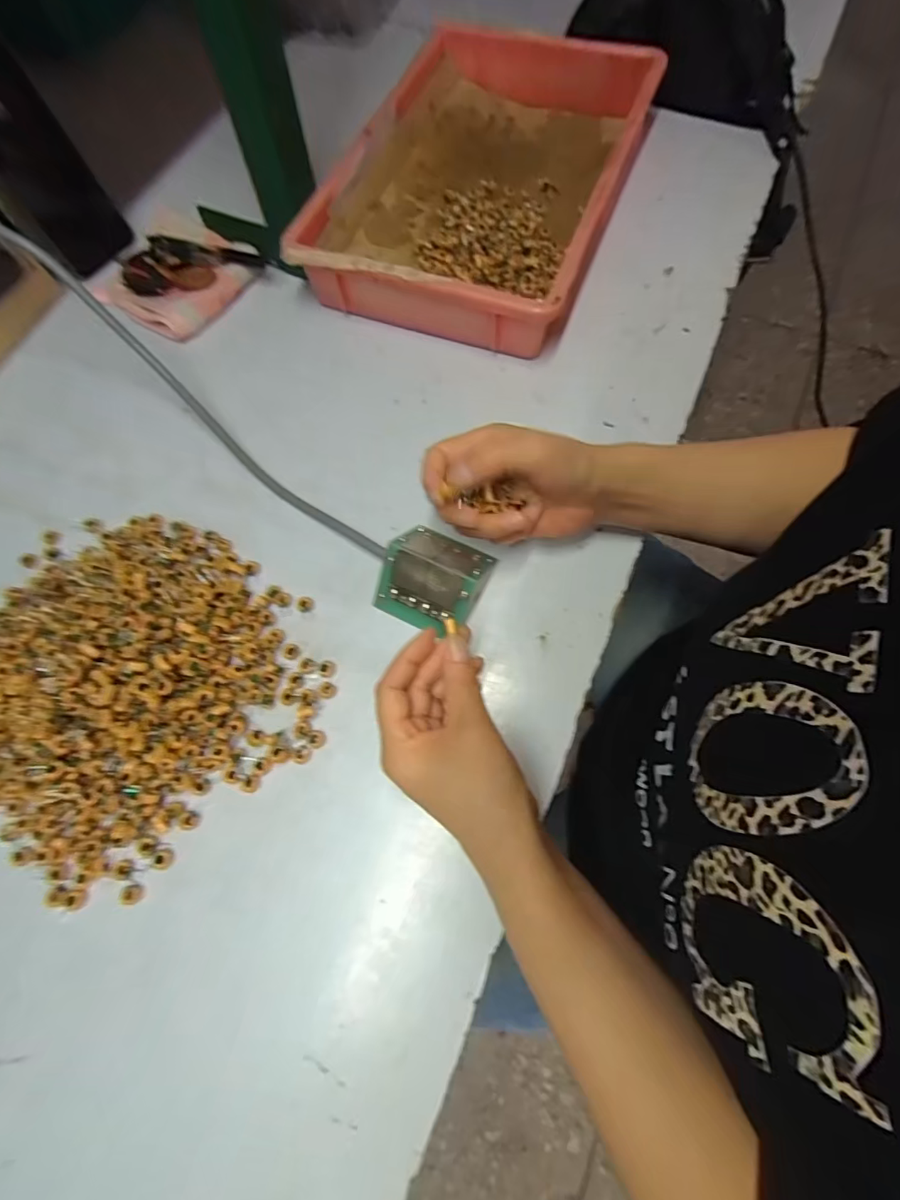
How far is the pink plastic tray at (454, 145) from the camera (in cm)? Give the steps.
Endpoints: (539, 36), (413, 332)
True size ≈ 30.8 cm
Size in pixels = √((539 - 413)² + (332 - 36)²) = 322 px
Focal length ≈ 500 px
Distance = focal length × true size / size in pixels = 500 × 30.8 / 322 = 47.8 cm
